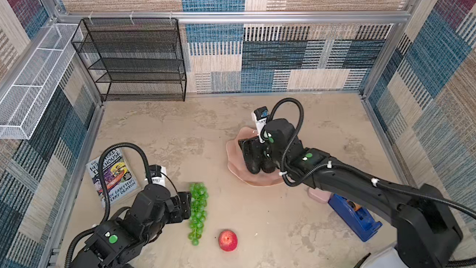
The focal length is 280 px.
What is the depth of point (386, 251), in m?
0.558
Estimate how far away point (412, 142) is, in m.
0.987
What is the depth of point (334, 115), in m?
1.163
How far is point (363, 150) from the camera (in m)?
1.048
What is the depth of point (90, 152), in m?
1.064
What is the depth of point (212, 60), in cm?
113.9
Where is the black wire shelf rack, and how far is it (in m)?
(129, 59), 1.129 m
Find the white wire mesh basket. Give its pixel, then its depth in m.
(17, 114), 0.718 m
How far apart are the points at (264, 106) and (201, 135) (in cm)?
41.8
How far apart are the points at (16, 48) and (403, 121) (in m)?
1.288
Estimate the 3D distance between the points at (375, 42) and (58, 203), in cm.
130.6
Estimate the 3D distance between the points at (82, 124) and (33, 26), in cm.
41.9
